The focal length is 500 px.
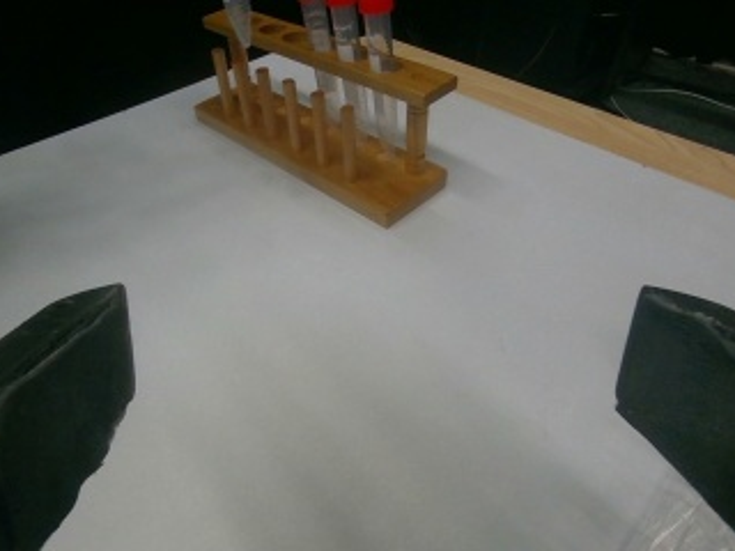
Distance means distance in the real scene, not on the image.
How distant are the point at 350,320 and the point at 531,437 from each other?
0.368 ft

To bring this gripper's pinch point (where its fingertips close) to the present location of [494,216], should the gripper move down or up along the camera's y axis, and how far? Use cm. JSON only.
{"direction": "up", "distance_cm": 4.7}

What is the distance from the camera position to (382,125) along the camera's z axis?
36.0 centimetres

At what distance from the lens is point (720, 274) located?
1.040 feet

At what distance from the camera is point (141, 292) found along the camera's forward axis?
0.306 m

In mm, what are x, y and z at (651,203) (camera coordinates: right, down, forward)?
(197, -51, 366)

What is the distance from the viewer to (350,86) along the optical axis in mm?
356

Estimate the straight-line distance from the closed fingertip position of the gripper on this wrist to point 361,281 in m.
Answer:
0.201

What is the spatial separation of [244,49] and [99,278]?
0.231 metres

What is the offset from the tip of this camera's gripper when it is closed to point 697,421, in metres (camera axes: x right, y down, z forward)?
(0.050, 0.015, -0.035)

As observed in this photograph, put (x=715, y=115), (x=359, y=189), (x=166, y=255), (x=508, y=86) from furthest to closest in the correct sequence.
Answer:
(x=715, y=115), (x=508, y=86), (x=359, y=189), (x=166, y=255)

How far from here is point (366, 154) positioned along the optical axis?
1.268 feet

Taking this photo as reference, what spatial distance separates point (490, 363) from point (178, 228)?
231 millimetres

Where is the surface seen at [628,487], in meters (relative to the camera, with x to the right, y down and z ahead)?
(0.112, 0.092, 0.226)

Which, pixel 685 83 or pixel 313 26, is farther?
pixel 685 83

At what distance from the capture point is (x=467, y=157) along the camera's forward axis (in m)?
0.411

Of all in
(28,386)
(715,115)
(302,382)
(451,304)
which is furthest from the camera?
(715,115)

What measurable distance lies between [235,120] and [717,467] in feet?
1.386

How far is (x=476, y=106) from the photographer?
0.470m

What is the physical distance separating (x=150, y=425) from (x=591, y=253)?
0.280 metres

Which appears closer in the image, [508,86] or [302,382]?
[302,382]

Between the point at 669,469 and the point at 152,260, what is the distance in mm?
310

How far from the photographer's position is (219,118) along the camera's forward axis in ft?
1.419

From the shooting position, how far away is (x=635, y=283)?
1.021 ft

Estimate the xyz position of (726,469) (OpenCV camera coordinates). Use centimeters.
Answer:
(5.0, 2.7, 7.4)

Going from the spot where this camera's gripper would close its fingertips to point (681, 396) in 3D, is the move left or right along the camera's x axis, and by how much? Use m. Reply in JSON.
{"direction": "right", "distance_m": 0.049}

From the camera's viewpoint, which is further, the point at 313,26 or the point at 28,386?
the point at 313,26
